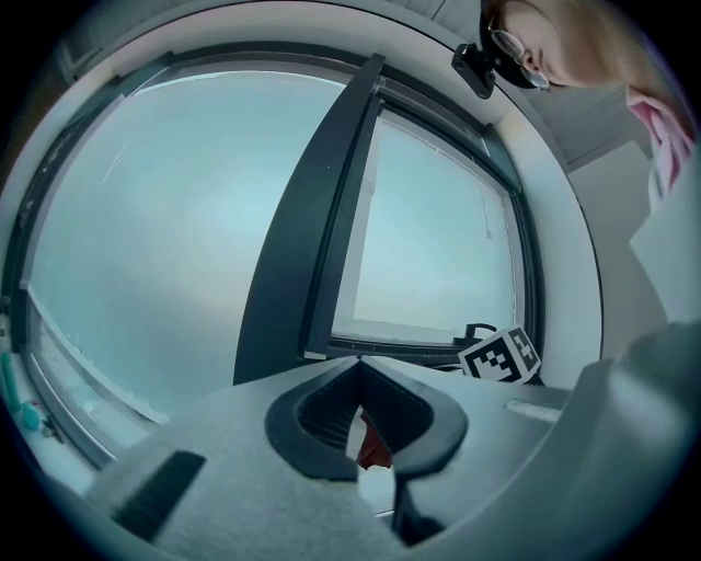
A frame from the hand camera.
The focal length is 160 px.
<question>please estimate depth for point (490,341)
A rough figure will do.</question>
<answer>15 cm</answer>
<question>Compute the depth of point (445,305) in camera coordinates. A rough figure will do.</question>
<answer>41 cm</answer>
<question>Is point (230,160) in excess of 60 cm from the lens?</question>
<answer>no</answer>
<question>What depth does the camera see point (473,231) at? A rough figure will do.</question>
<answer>51 cm</answer>
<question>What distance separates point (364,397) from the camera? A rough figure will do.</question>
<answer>10 cm</answer>
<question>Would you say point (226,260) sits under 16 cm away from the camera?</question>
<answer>no</answer>
